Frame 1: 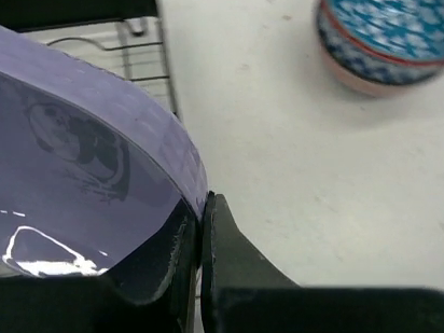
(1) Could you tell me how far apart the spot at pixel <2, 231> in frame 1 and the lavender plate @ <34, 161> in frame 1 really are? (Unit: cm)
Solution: Roughly 4 cm.
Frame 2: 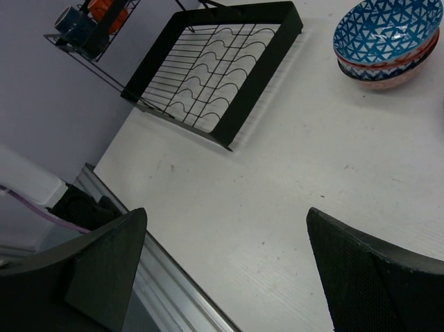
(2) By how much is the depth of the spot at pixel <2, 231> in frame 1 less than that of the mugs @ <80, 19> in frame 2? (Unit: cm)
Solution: 30 cm.
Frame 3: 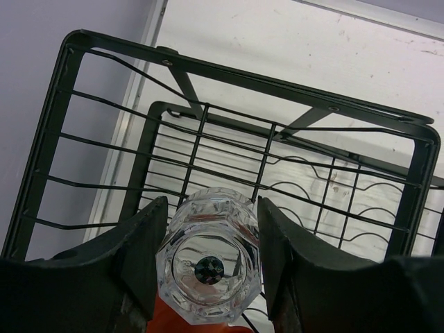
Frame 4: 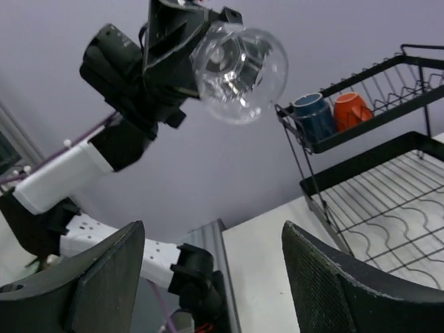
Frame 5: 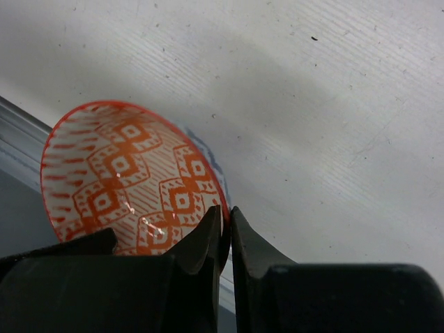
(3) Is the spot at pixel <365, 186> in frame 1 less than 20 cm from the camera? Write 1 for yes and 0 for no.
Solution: 0
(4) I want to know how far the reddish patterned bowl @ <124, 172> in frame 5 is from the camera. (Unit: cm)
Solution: Roughly 18 cm.
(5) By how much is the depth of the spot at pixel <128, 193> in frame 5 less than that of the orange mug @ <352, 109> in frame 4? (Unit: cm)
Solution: 36 cm.
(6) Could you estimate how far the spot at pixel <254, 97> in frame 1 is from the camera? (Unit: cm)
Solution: Roughly 37 cm.
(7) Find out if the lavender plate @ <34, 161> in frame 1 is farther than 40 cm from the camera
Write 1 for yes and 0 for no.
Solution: 0
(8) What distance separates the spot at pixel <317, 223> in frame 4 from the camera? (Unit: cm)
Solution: Roughly 70 cm.
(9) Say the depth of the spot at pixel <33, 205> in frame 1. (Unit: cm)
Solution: Roughly 19 cm.
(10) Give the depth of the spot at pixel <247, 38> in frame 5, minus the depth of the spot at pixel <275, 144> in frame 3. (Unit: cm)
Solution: -13 cm.
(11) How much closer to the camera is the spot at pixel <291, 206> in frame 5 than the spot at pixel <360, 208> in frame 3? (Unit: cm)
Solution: 8 cm.
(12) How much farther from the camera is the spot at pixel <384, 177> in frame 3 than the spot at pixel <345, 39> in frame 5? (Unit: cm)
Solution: 11 cm.
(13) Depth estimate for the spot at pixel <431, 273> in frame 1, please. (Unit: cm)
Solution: Roughly 32 cm.
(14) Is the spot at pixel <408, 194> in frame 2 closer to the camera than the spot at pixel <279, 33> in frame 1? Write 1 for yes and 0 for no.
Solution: 1
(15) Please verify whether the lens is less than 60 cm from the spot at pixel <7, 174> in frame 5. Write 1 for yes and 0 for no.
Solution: 1
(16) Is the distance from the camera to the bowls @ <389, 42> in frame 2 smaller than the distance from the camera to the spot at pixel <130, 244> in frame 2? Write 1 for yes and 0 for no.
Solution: 0
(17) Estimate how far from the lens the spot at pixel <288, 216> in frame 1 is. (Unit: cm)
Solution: Roughly 33 cm.
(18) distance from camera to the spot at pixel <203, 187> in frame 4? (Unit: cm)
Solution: Roughly 82 cm.
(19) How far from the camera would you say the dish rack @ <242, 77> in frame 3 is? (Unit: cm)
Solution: Roughly 14 cm.
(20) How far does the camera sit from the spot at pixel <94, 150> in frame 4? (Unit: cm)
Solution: Roughly 42 cm.
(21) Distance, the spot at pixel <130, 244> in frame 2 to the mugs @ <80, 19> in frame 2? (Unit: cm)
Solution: Roughly 54 cm.
